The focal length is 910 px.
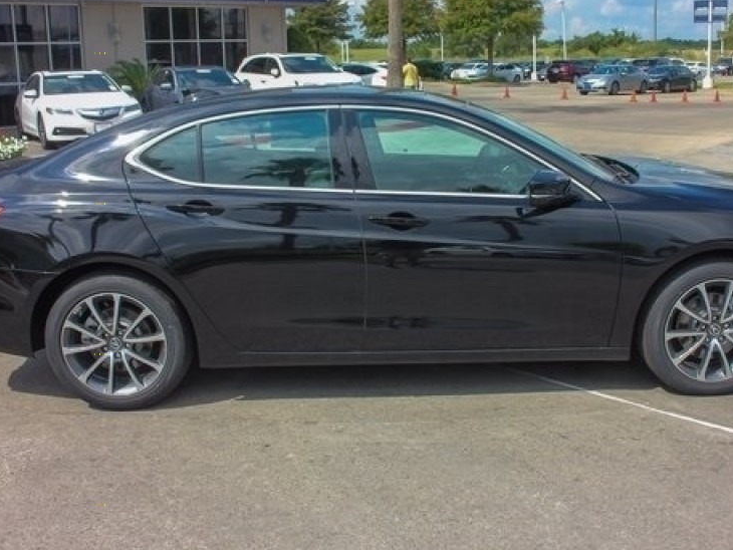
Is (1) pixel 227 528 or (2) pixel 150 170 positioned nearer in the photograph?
(1) pixel 227 528

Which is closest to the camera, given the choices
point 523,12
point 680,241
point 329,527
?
point 329,527

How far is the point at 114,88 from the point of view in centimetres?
1902

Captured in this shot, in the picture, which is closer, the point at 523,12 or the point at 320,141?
the point at 320,141

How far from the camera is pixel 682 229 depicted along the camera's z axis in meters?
4.39

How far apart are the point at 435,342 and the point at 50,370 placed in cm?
226

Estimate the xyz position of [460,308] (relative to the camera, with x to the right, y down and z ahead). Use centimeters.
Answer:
(46, 16, 445)

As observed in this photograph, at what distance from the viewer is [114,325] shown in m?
4.56

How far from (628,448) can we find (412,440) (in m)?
0.97

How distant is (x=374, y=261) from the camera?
4.40 m

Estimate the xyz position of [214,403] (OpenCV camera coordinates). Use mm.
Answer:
(-772, 655, 4700)

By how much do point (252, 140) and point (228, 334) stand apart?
976mm

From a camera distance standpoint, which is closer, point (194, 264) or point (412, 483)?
point (412, 483)

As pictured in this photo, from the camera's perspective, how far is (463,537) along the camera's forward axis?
3353 millimetres

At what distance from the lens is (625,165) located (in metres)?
5.28

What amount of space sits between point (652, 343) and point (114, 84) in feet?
55.5

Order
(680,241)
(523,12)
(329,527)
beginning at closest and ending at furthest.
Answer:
(329,527) → (680,241) → (523,12)

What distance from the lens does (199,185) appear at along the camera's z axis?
14.8ft

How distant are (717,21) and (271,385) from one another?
3836cm

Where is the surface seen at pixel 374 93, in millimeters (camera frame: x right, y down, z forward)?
(39, -936, 4663)

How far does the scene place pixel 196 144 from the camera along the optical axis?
4.58m

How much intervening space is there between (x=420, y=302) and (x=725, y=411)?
5.19 feet

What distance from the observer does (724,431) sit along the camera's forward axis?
13.7 ft
